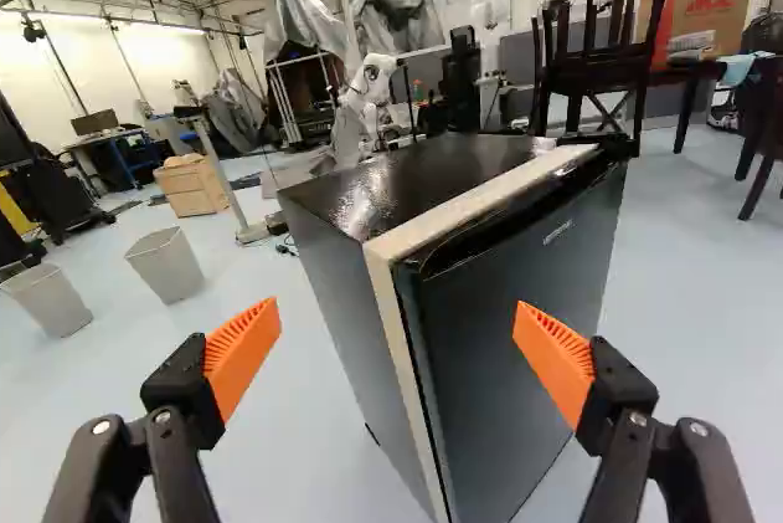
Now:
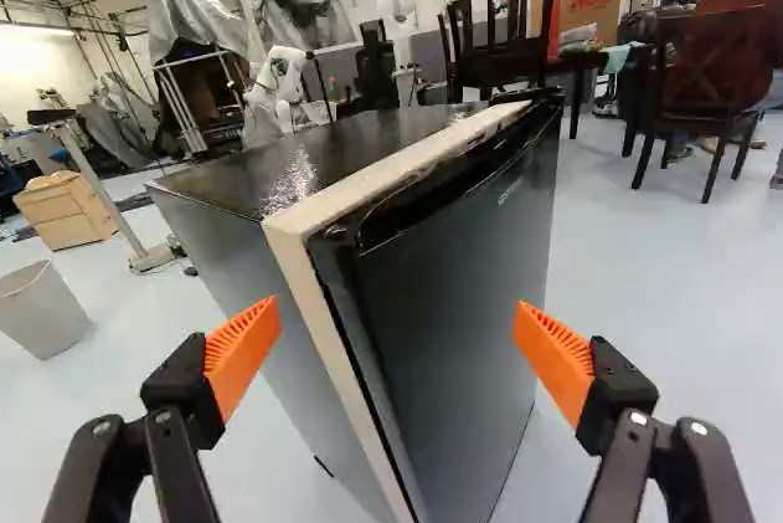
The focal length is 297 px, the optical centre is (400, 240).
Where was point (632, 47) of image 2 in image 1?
[757, 58]
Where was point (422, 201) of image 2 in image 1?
[474, 243]
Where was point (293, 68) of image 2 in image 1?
[383, 74]
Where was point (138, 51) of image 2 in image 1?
[254, 50]
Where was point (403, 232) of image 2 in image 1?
[457, 265]
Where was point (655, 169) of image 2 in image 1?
[772, 199]
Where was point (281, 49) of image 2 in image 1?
[375, 56]
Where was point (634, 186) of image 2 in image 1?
[742, 217]
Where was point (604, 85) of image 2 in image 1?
[726, 92]
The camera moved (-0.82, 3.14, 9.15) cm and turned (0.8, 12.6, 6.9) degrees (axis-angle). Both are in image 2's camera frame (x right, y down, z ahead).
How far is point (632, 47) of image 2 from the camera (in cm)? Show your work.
In image 1: (757, 58)
Lens distortion: too large to triangulate
Depth: about 188.8 cm
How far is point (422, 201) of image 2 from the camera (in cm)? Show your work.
In image 1: (474, 243)
Lens distortion: small
With the camera's turn undone = (474, 243) rotated by (-0.8, -12.6, -6.9) degrees = (407, 242)
Disparity in y = 242 - 201 = 41 px
Pixels from centre = 242 - 240 = 2 px
Depth = (focal length * move down - pixels from centre * move ahead) / disparity = (297 * 3.14 - 2 * 9.15) / 41 = (932.58 - 18.3) / 41 = 914.28 / 41 = 22.3 cm
